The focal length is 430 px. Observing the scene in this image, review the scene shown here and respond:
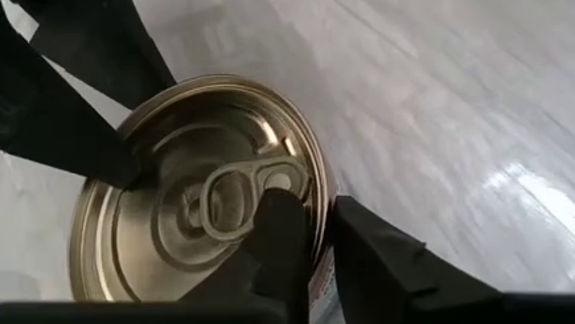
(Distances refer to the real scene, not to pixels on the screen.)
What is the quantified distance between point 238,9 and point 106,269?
0.115 meters

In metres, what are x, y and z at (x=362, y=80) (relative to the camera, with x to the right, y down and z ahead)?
(0.026, -0.028, 0.144)

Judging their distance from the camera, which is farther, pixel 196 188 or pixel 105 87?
pixel 105 87

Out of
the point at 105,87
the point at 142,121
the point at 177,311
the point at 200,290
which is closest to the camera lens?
the point at 177,311

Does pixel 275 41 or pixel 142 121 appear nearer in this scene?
pixel 142 121

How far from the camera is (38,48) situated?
156 millimetres

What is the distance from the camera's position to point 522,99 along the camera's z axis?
12.2cm

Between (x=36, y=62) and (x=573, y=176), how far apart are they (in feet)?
0.474

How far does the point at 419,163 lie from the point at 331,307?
0.050m

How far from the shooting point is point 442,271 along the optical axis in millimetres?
68

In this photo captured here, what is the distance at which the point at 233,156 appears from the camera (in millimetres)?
122

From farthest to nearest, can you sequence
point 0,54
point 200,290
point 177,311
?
1. point 0,54
2. point 200,290
3. point 177,311

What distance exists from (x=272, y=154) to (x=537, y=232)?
72 mm

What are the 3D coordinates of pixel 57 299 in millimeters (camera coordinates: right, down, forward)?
(-90, 54, 166)

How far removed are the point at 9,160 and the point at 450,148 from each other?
20.0 centimetres

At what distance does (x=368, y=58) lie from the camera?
0.145 metres

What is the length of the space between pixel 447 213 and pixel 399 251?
0.175 feet

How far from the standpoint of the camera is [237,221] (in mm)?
117

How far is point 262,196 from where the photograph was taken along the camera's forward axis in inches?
4.11

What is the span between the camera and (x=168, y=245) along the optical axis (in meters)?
0.121

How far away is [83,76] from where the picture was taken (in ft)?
0.511

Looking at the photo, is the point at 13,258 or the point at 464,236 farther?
the point at 13,258

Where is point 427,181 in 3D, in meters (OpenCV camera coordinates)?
(0.041, 0.006, 0.126)
